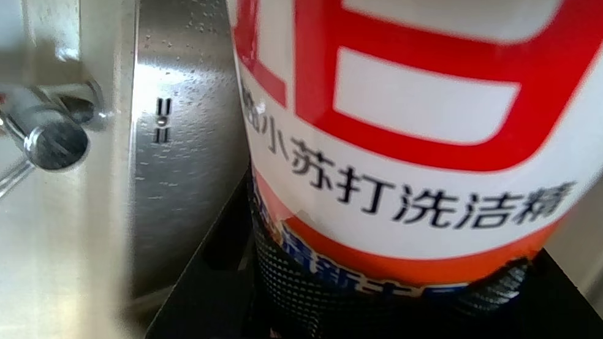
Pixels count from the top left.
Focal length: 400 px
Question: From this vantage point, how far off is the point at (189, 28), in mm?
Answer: 400 mm

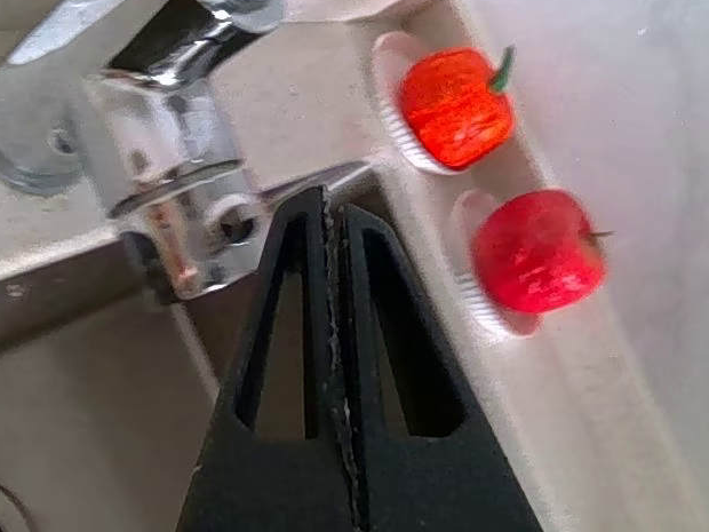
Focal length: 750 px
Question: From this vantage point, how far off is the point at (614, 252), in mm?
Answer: 555 mm

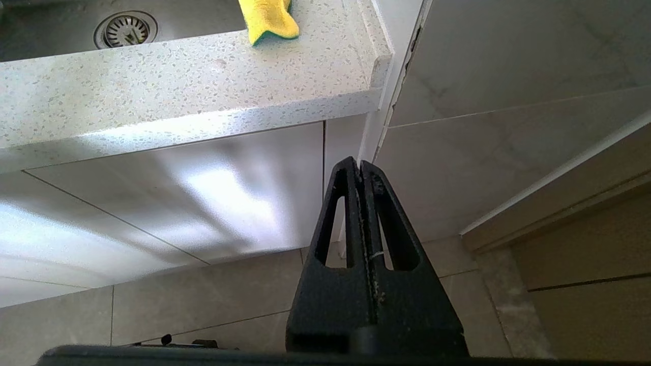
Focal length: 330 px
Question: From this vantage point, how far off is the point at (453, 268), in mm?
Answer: 1179 mm

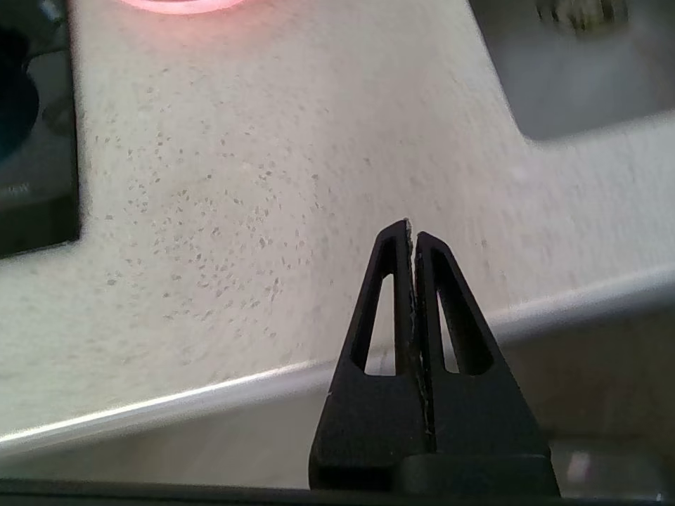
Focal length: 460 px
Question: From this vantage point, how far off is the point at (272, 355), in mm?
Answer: 259 mm

